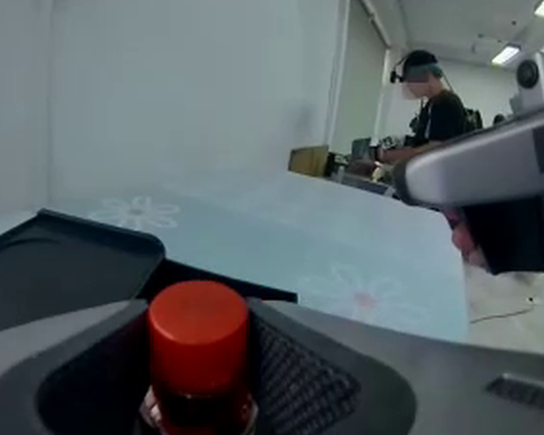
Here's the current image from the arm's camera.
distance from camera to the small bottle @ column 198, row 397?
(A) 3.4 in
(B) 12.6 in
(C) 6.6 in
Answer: A
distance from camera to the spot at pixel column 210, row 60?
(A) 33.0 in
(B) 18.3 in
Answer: A
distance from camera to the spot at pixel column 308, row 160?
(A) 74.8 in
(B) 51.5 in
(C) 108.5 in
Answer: A
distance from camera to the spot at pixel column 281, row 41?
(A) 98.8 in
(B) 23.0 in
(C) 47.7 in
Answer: C
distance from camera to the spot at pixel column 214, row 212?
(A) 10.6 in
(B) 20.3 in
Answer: B
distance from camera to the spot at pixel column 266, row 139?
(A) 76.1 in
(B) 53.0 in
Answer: B
